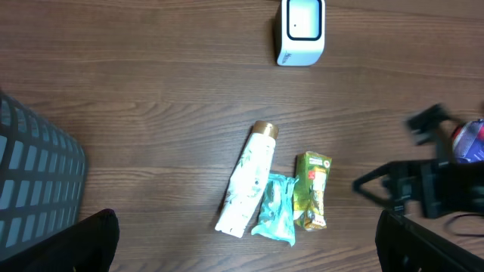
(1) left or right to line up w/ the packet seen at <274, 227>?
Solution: right
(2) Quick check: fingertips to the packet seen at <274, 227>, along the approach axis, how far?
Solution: 24.2 centimeters
